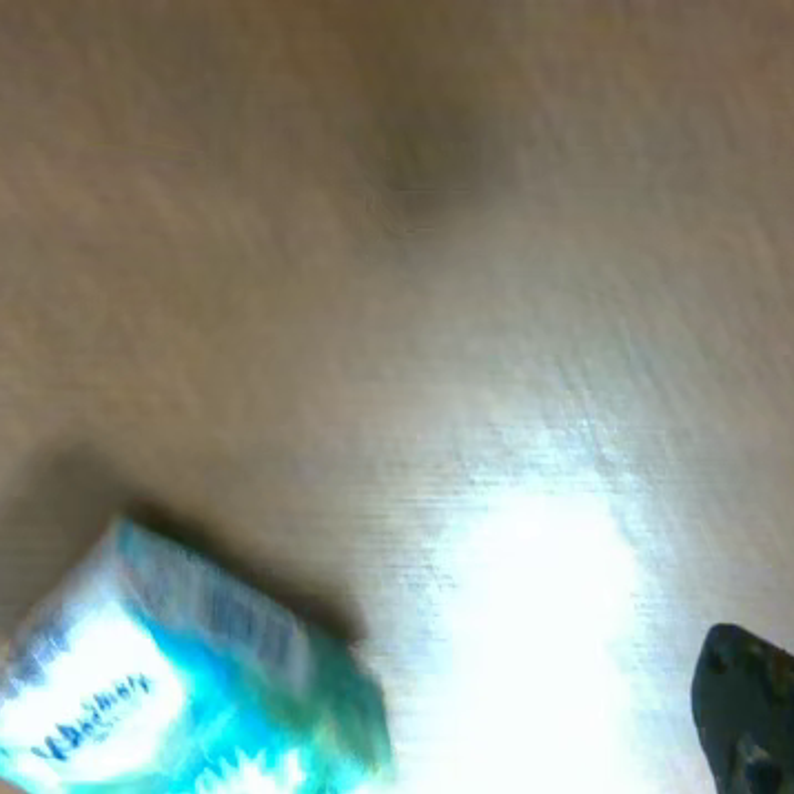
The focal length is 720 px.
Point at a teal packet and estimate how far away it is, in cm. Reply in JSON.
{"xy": [180, 695], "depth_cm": 13.5}
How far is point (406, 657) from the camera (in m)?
0.17
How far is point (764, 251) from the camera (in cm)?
13.8
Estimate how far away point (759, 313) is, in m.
0.14
